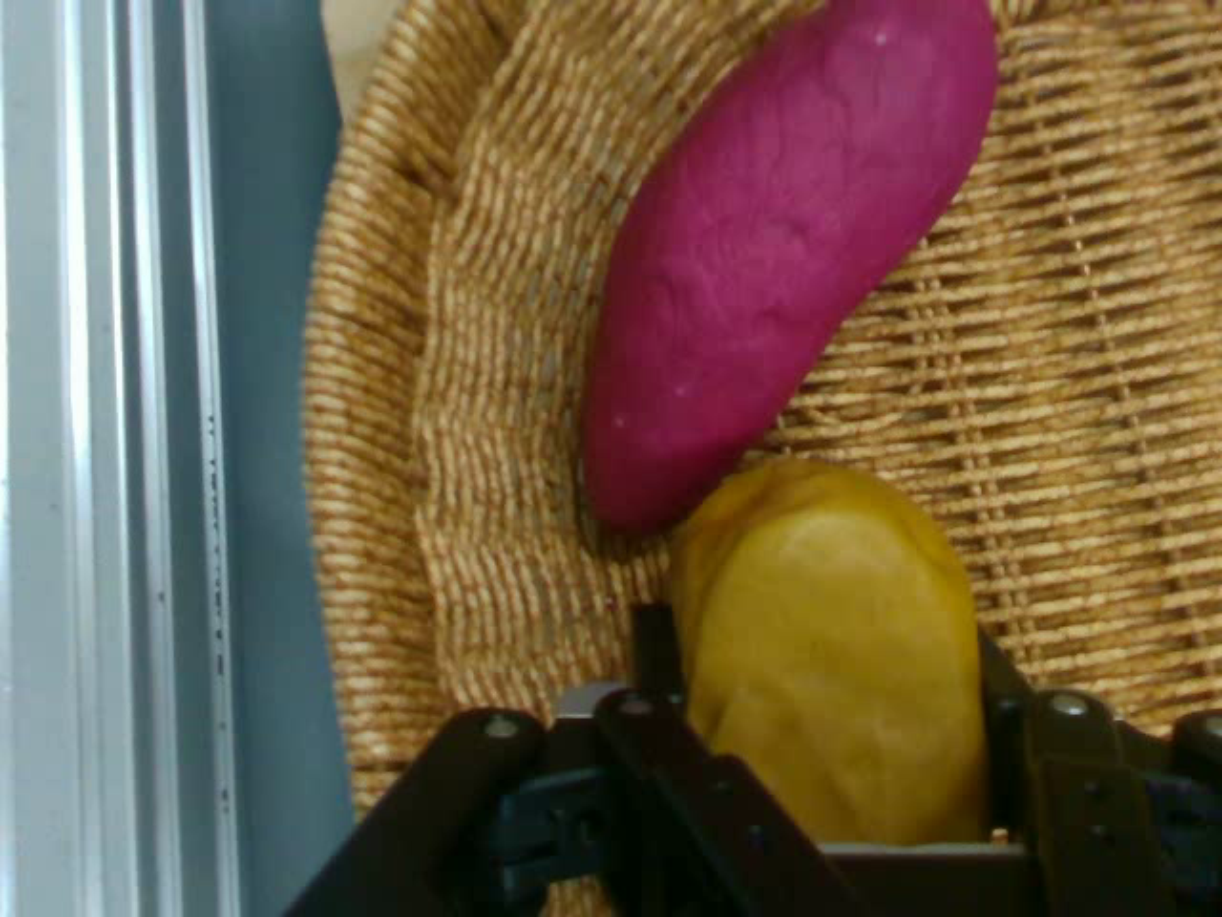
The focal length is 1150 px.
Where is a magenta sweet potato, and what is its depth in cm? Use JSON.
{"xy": [783, 249], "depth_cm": 19.3}
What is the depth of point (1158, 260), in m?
0.225
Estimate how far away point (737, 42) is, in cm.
23.3
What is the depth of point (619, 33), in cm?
23.0
